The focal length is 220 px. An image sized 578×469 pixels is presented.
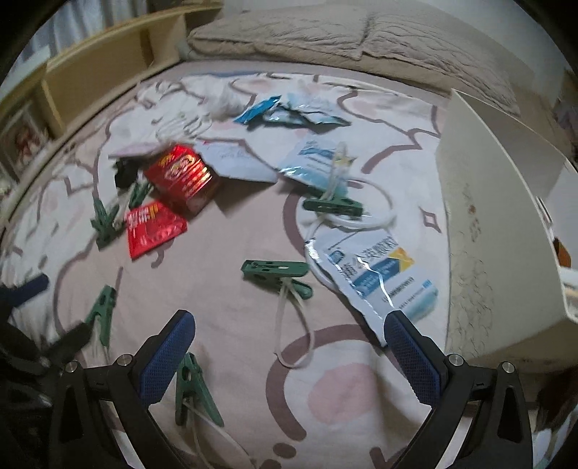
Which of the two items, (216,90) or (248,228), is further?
(216,90)

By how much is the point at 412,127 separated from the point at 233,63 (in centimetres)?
67.7

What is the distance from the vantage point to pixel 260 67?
21.28 inches

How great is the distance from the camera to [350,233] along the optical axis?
17.5 centimetres

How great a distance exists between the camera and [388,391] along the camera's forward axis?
4.53 inches

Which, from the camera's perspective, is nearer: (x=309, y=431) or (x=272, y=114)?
(x=309, y=431)

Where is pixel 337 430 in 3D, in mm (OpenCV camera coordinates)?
(29, 114, 103)

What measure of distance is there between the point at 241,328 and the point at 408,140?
335 mm

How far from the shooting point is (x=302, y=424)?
0.107 m

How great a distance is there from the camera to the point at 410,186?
220 millimetres

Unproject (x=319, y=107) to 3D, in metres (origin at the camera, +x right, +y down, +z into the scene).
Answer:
(0.042, -0.208, 0.280)

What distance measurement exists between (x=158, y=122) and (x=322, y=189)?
0.367m

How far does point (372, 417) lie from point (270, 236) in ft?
0.515

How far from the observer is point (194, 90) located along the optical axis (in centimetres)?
37.9

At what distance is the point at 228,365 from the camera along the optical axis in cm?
12.7

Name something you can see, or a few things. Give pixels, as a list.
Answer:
- white box (484, 231)
- pillows (325, 32)

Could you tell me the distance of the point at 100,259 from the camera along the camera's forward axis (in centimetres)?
16.8
